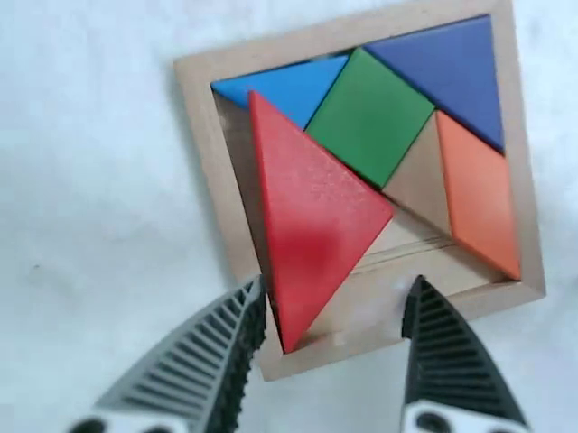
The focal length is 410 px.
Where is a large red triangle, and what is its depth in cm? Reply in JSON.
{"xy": [308, 216], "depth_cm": 13.5}
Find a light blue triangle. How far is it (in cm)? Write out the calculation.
Pixel: (290, 87)
Opposite edges: (279, 68), (291, 119)
Size in pixels = sqrt((291 - 279)**2 + (119 - 68)**2) = 52 px
Real size ~ 1.6 cm
Distance from the camera = focal length * real size / size in pixels = 410 * 1.6 / 52 = 12.6 cm
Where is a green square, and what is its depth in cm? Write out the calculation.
Pixel: (370, 117)
Opposite edges: (341, 159), (397, 75)
Size in pixels = sqrt((397 - 341)**2 + (159 - 75)**2) = 101 px
Real size ~ 3.1 cm
Distance from the camera = focal length * real size / size in pixels = 410 * 3.1 / 101 = 12.6 cm
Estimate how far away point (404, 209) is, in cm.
14.4
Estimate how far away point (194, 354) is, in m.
0.095
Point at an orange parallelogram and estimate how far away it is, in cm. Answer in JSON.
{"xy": [478, 198], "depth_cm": 14.2}
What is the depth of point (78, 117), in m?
0.130
